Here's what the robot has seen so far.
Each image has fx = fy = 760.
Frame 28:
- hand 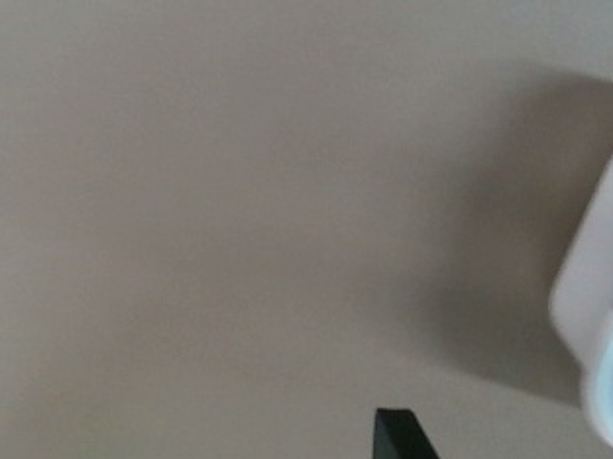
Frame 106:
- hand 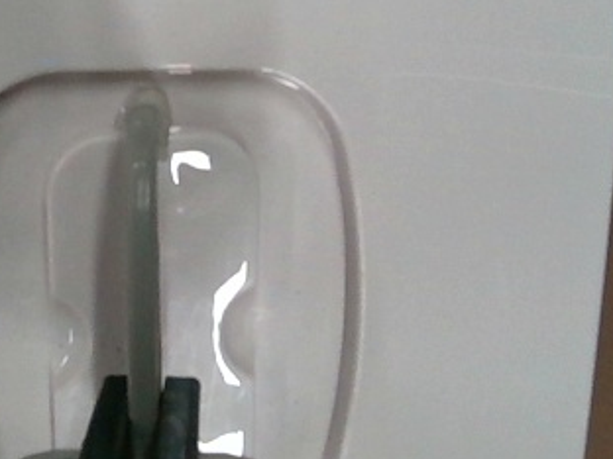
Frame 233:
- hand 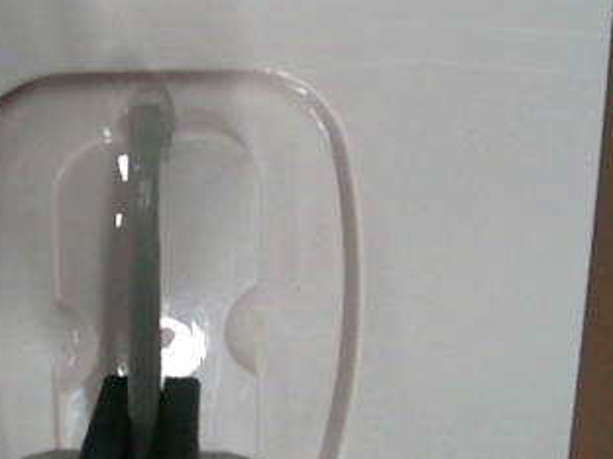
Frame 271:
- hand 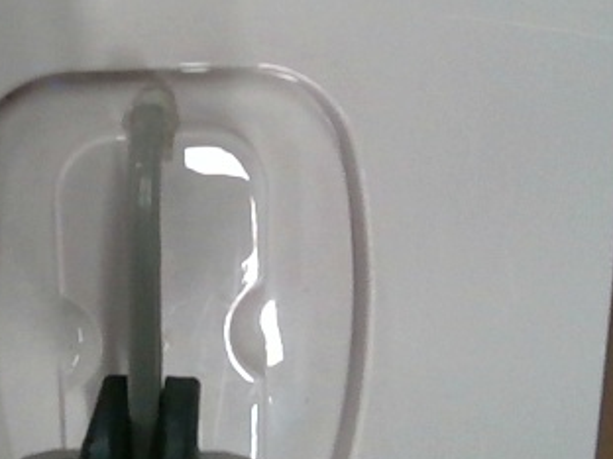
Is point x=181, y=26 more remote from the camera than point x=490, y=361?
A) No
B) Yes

A

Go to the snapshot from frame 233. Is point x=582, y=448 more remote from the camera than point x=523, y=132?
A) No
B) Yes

B

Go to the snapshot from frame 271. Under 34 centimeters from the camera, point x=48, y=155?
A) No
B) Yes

B

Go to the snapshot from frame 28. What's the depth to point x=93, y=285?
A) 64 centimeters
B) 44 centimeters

A

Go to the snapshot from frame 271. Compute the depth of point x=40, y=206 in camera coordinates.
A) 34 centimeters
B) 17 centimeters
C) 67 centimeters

B

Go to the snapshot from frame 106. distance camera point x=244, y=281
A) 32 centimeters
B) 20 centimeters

B

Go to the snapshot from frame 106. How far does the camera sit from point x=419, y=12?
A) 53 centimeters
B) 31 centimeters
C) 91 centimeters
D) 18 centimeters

D

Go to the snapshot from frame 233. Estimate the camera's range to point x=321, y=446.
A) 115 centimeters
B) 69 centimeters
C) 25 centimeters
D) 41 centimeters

C

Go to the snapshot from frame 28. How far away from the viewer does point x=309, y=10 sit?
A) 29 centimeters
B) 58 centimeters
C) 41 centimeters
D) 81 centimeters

B

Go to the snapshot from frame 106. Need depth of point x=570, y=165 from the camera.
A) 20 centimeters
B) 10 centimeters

A

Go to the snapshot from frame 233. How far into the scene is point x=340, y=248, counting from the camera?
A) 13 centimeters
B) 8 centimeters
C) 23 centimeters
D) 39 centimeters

C

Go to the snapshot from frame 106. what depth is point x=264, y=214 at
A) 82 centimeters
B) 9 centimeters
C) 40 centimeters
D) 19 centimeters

D

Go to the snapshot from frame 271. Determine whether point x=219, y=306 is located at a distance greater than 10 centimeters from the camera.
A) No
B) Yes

B

